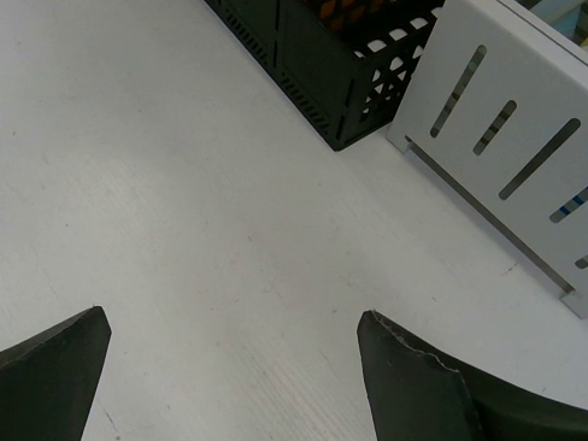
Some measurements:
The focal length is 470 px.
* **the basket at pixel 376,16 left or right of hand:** Right.
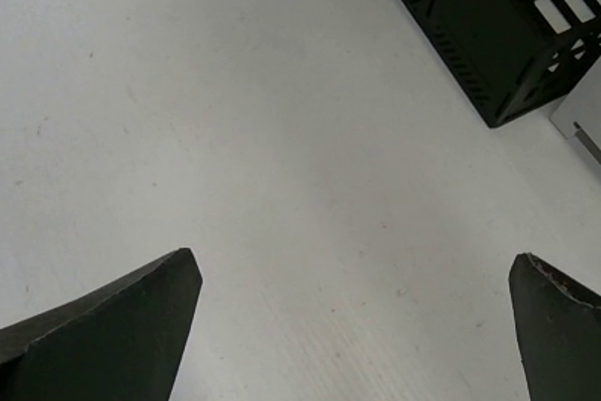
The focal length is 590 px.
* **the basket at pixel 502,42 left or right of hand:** Right.
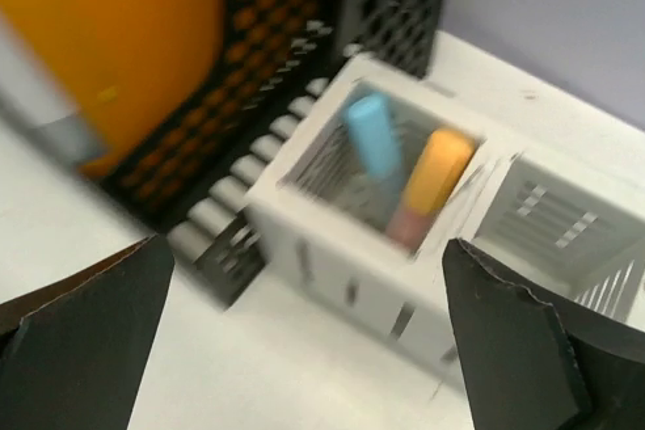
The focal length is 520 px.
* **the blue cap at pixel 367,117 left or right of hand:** Right.
